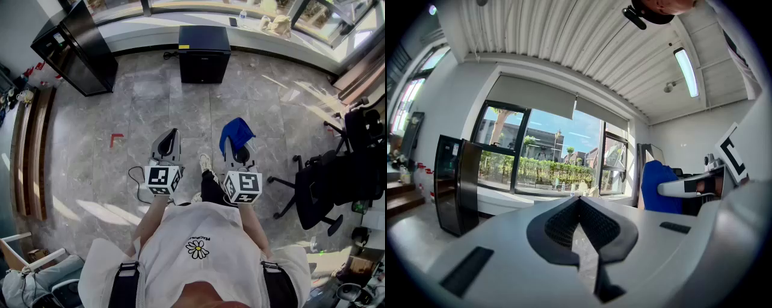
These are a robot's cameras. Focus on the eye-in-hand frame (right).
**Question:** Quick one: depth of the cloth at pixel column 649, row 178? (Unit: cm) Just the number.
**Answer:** 15.7

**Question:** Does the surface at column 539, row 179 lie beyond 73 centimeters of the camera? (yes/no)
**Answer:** Yes.

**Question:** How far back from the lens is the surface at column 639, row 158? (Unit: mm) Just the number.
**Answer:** 2152

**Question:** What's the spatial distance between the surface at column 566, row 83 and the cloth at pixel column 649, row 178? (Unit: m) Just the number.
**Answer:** 2.104

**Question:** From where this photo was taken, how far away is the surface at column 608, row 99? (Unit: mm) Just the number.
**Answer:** 1962

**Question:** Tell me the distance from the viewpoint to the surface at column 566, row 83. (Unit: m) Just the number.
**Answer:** 1.594

